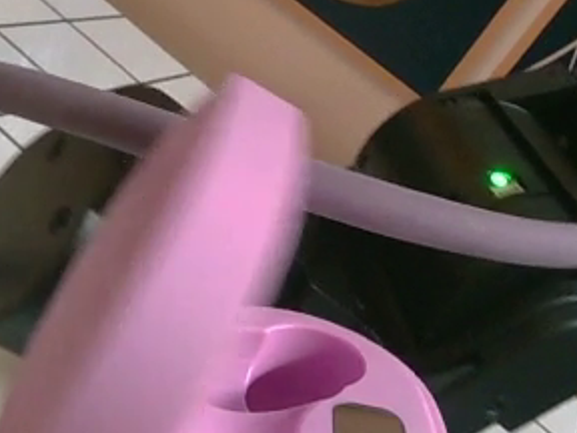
Let me check the distance from the surface at x=247, y=327 to the surface at x=425, y=429. No need to be exact.
=> It's about 1 inch.
Distance from the surface at x=133, y=401 to the surface at x=453, y=419? No need to be exact.
=> Around 6 inches.
How far back from the lens is the surface at x=439, y=221? No need to be exact.
=> Depth: 6 inches.
Depth-wise, the surface at x=247, y=327 or the surface at x=453, y=419: which comes first?
=> Pretty sure it's the surface at x=247, y=327.
Which is the far one, the surface at x=487, y=401 or the surface at x=425, y=429?
=> The surface at x=487, y=401 is deeper.
What's the camera depth reading for the surface at x=551, y=303? No need to be exact.
=> Around 7 inches.
what is distance between the surface at x=439, y=221 and the surface at x=487, y=401
No need to be exact.
=> 3 inches
